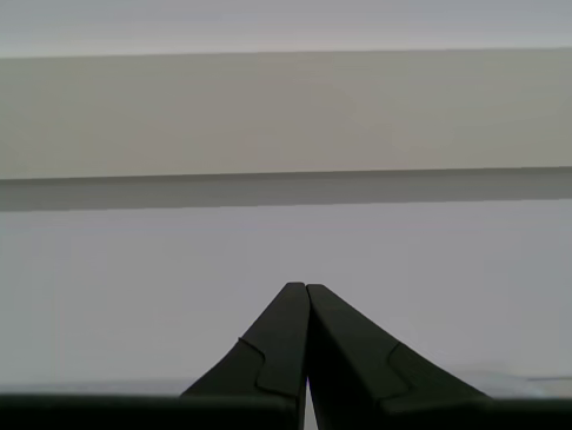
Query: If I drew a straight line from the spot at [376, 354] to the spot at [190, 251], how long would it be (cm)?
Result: Around 49.6 cm.
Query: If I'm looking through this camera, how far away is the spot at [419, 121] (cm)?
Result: Around 46.0 cm.
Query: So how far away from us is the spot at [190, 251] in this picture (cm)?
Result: Around 54.9 cm.
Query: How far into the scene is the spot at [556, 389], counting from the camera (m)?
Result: Around 0.609 m.
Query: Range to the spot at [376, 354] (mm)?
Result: Around 71 mm.
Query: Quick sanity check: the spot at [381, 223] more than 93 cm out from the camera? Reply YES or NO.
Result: NO.
